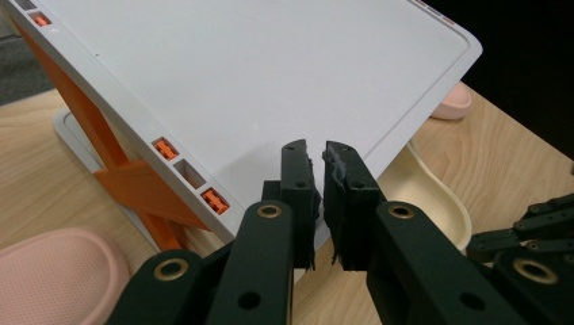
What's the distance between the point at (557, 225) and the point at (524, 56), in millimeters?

about 633 mm

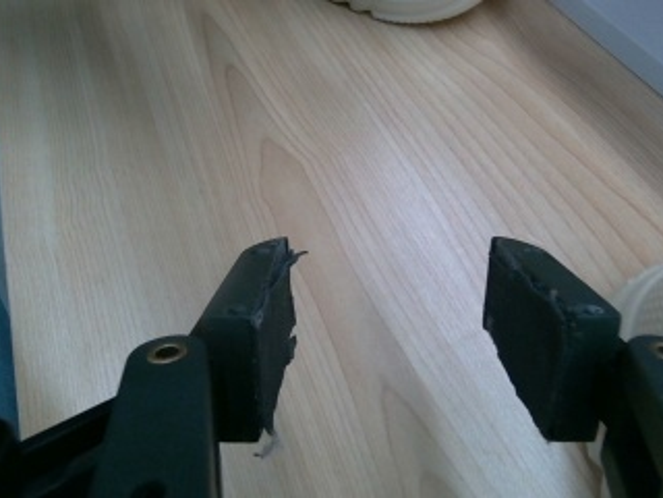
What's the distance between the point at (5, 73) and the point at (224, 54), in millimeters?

about 129 mm

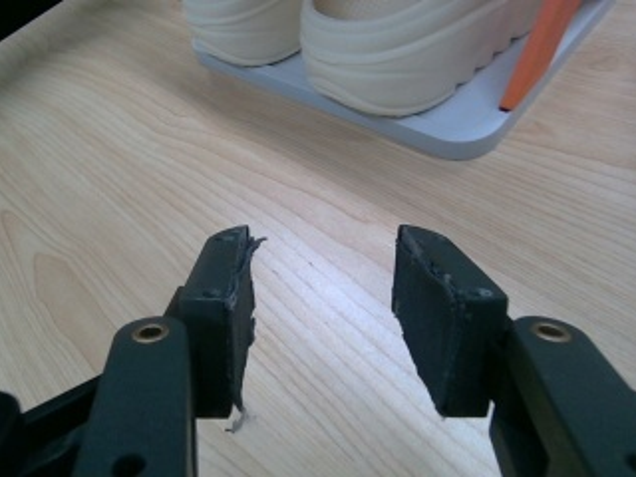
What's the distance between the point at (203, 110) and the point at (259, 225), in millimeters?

about 115 mm

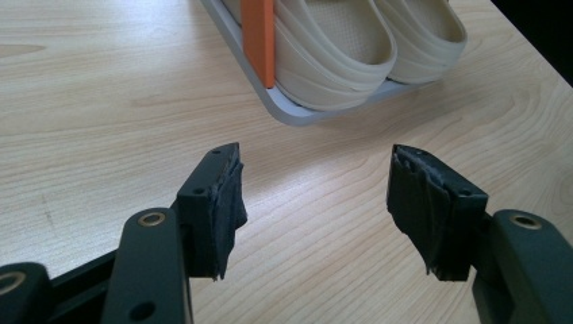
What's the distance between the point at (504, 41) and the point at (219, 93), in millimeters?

about 505 mm

